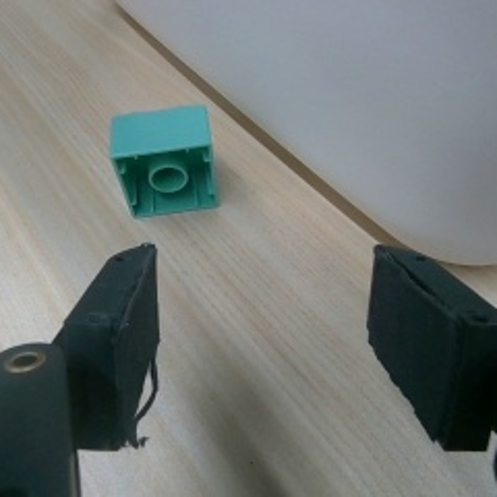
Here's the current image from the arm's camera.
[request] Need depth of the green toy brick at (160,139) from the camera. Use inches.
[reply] 5.5
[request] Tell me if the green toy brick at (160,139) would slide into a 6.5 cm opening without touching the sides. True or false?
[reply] True.
